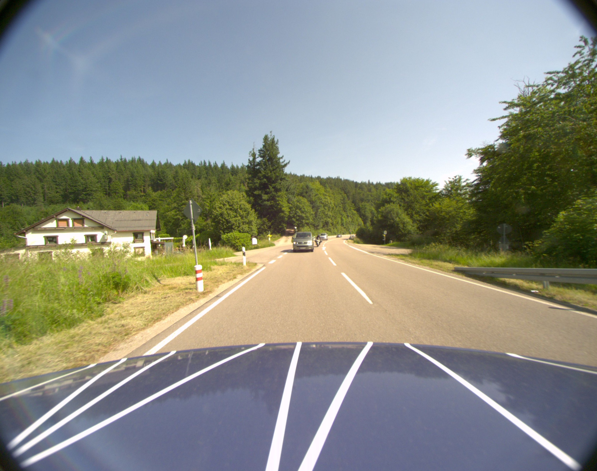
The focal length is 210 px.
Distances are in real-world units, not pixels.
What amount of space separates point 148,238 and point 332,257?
37.8m

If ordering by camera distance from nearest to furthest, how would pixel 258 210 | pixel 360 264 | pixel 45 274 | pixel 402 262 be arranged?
pixel 45 274 → pixel 360 264 → pixel 402 262 → pixel 258 210

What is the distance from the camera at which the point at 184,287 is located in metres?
7.24

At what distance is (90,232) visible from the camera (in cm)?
3453

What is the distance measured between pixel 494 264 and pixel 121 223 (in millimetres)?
48700

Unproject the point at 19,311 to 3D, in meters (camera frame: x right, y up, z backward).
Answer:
(-4.68, -1.24, -3.50)

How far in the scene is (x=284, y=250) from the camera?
24219mm

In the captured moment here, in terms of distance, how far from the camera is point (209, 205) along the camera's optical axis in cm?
6608

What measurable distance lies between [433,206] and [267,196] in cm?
3895

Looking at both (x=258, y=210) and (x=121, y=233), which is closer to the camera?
(x=121, y=233)

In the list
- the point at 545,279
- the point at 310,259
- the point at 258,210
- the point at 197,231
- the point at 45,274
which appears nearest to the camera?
the point at 545,279

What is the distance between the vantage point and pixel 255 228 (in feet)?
158

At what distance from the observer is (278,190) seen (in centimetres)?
6161

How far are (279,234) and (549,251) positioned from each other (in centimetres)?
5009

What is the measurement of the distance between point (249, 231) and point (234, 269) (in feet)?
120

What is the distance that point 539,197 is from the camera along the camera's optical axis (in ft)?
43.7

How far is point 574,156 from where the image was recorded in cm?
1381

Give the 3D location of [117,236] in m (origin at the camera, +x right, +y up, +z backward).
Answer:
(-31.45, 0.18, -36.09)

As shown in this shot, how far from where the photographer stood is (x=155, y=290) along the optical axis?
6.90 metres

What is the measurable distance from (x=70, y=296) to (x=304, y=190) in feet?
222

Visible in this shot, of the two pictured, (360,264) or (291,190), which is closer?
(360,264)

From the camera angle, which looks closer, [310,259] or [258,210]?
[310,259]

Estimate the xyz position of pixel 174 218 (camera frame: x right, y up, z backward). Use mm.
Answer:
(-47312, 7255, -79234)
